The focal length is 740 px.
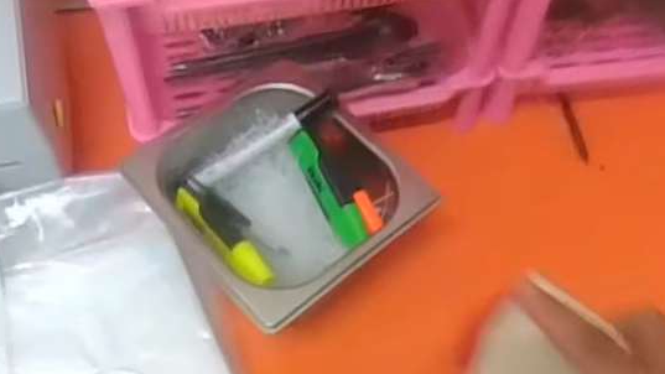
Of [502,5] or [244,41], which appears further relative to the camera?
[244,41]

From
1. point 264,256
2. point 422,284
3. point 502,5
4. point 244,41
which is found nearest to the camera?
point 264,256

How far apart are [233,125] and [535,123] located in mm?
276

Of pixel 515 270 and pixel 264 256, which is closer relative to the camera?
pixel 264 256

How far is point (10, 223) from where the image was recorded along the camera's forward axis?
1.810ft

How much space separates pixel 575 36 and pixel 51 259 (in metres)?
0.508

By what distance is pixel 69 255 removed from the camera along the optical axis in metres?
0.558

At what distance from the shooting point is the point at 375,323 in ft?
1.996

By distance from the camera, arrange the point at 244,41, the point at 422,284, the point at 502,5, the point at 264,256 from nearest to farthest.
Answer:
the point at 264,256
the point at 502,5
the point at 422,284
the point at 244,41

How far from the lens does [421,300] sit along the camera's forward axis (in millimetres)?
628

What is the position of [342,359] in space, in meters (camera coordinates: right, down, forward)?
(0.008, 0.140, 0.585)

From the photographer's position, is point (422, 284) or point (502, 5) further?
point (422, 284)

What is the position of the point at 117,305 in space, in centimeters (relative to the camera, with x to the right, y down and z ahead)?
(-15.9, 8.8, 53.9)

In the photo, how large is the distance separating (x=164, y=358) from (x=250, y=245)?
103 mm

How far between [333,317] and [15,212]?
258mm

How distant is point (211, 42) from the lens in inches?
27.31

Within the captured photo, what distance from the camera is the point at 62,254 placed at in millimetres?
558

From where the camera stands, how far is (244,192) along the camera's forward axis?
565 mm

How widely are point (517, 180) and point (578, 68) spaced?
0.480 ft

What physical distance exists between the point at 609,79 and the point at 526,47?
0.171 m

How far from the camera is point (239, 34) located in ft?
2.292

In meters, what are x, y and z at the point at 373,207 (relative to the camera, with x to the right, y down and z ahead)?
(0.030, 0.016, 0.549)

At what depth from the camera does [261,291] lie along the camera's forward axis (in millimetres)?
478
